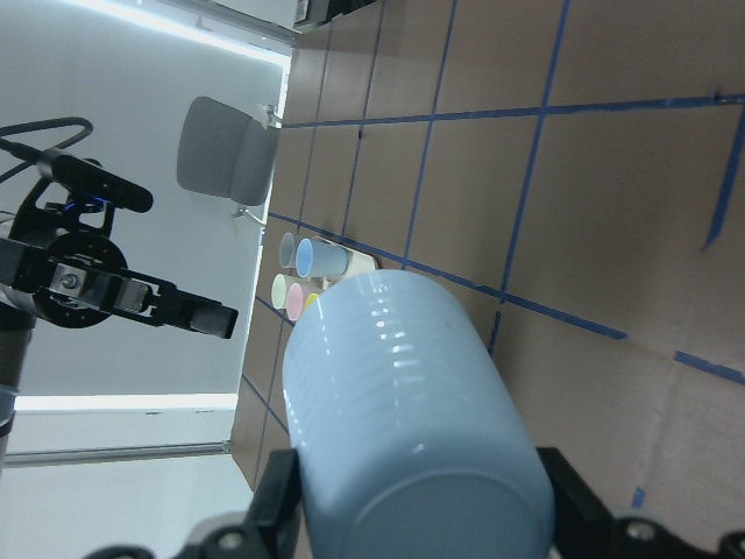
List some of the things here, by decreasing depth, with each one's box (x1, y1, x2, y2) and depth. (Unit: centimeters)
1. gray plastic chair: [177, 97, 279, 206]; 233.5 cm
2. pink cup: [286, 283, 321, 321]; 106.9 cm
3. white cup rack: [312, 235, 377, 290]; 103.9 cm

